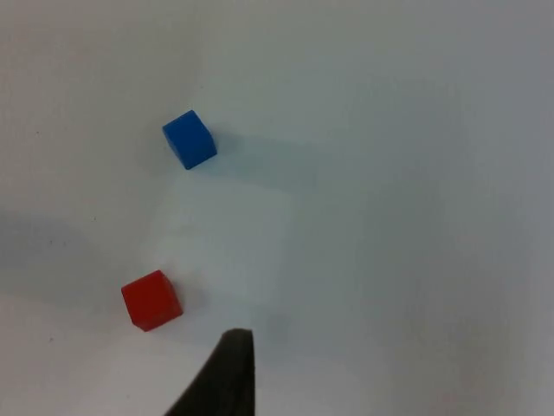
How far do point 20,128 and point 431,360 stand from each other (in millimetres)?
376

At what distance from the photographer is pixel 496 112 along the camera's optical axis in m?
0.42

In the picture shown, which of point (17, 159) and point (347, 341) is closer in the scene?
point (347, 341)

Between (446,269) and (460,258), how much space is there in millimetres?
13

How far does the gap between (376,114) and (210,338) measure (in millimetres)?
220

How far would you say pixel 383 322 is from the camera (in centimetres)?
37.0

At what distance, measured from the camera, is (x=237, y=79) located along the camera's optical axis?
453mm

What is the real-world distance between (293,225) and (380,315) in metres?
0.09

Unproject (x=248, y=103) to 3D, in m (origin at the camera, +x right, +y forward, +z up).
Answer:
(-0.023, 0.444, 0.100)

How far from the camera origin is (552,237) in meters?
0.38

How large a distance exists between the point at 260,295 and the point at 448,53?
25.8 centimetres

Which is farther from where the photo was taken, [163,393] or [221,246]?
[221,246]

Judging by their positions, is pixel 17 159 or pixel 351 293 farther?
pixel 17 159

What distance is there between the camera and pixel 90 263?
40.3 cm

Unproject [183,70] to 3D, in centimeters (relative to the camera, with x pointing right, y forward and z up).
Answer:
(-8.1, 46.1, 13.2)

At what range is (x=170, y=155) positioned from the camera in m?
0.43

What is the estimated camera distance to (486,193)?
0.40 metres

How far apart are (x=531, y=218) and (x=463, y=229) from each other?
0.162 ft

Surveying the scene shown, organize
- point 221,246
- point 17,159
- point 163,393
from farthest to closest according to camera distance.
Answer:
point 17,159
point 221,246
point 163,393

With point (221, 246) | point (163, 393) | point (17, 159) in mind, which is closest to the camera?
point (163, 393)

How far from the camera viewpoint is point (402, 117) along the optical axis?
1.404 feet

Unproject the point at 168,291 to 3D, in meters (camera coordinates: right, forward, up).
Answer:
(-0.074, 0.362, -0.047)

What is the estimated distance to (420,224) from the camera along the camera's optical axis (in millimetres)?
394
